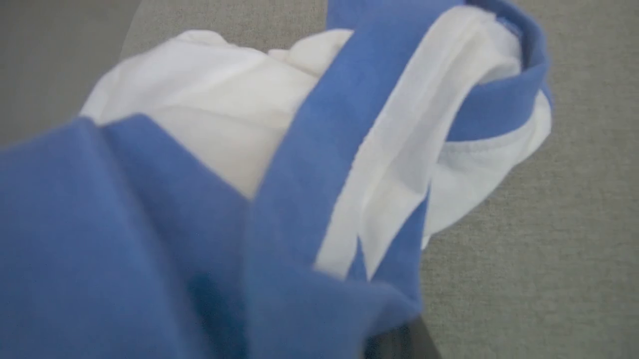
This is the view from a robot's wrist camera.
I'd like the distance from the camera to pixel (568, 82).
=> 4.4in
I want to know how far pixel (494, 290) is from the camera.
=> 3.9in
Depth to pixel (303, 13), please.
=> 6.1in
